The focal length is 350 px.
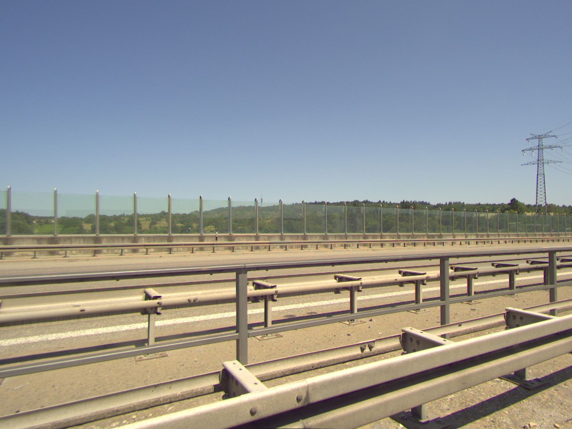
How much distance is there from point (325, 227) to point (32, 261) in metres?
19.0

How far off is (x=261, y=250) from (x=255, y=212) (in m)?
3.25

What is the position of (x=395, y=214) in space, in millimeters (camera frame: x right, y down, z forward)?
(10022, 29, 32028)

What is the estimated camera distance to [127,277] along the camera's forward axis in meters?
10.7

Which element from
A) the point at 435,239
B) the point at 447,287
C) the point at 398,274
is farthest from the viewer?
the point at 435,239

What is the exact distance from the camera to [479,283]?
856cm

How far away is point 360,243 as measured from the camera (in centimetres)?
2982

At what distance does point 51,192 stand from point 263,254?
1198 cm

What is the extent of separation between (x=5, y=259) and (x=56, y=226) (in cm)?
1223

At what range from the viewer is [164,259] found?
17.2m

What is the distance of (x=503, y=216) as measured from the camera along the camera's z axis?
40731 mm

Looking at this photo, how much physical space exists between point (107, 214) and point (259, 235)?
971cm

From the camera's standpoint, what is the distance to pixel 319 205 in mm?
28111

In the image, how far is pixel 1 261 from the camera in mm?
8315

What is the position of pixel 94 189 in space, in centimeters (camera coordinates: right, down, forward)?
(-1096, -137, 2042)

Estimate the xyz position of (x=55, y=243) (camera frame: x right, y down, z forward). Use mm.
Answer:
(-11857, 1464, 18426)

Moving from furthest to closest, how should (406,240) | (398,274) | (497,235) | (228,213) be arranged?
(497,235) > (406,240) > (228,213) > (398,274)

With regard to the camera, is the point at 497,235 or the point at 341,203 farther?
the point at 497,235

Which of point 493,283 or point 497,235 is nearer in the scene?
point 493,283

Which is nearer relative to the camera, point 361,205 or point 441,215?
point 361,205

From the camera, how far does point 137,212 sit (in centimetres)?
2137

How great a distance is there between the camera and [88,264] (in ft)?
48.3

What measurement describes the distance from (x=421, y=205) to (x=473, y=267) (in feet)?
95.7
